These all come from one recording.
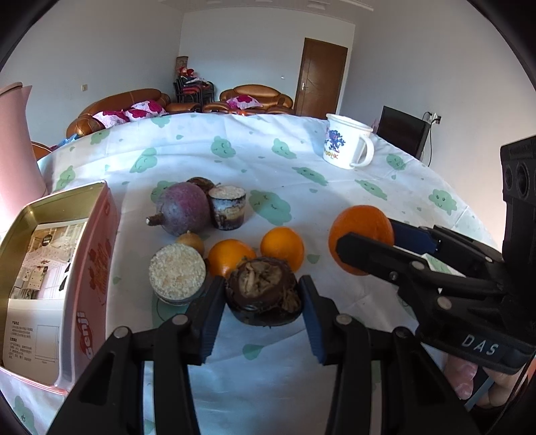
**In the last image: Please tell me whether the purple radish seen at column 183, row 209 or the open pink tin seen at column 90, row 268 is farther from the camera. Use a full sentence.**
Between the purple radish seen at column 183, row 209 and the open pink tin seen at column 90, row 268, the one lying at greater depth is the purple radish.

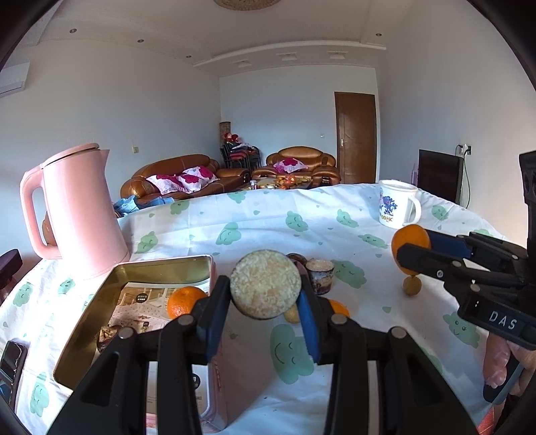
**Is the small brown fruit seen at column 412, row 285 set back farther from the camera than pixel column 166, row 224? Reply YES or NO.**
NO.

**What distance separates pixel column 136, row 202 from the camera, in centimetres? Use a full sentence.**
The picture puts pixel column 136, row 202 at a depth of 126.5 centimeters.

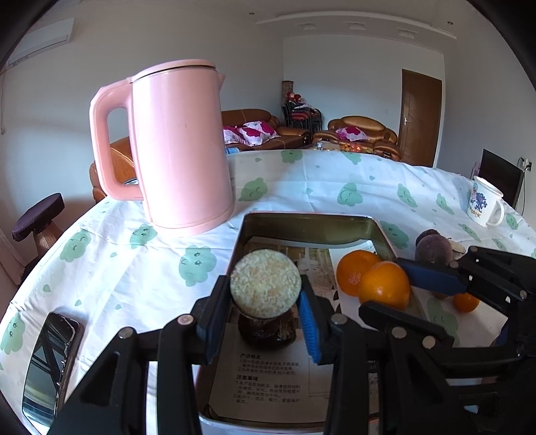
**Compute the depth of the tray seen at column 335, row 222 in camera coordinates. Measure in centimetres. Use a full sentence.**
In camera coordinates, the tray seen at column 335, row 222 has a depth of 21.8 centimeters.

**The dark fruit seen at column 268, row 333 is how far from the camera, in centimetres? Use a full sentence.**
The dark fruit seen at column 268, row 333 lies at roughly 12.6 centimeters from the camera.

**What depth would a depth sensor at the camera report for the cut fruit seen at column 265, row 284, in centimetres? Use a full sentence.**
The cut fruit seen at column 265, row 284 is at a depth of 10.2 centimeters.

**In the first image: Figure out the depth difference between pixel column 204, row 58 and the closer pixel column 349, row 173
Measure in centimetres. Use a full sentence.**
The depth offset of pixel column 204, row 58 relative to pixel column 349, row 173 is 264.9 centimeters.

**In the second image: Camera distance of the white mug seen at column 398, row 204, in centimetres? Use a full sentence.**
The estimated depth of the white mug seen at column 398, row 204 from the camera is 36.6 centimeters.

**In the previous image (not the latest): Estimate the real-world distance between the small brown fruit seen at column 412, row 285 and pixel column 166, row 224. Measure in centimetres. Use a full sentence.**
The estimated distance from pixel column 166, row 224 to the small brown fruit seen at column 412, row 285 is 44.9 centimeters.

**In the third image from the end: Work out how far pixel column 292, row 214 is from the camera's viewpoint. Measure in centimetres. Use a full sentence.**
From where the picture was taken, pixel column 292, row 214 is about 23.0 centimeters away.

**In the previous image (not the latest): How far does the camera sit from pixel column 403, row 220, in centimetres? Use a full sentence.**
Pixel column 403, row 220 has a depth from the camera of 37.7 centimeters.

